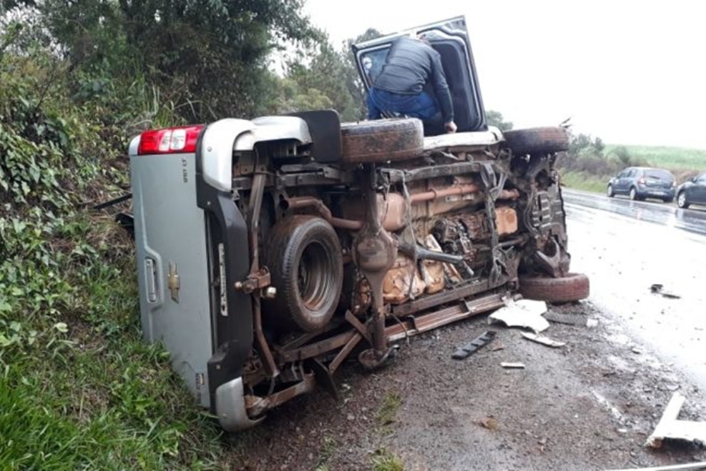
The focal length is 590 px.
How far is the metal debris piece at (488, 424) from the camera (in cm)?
319.9
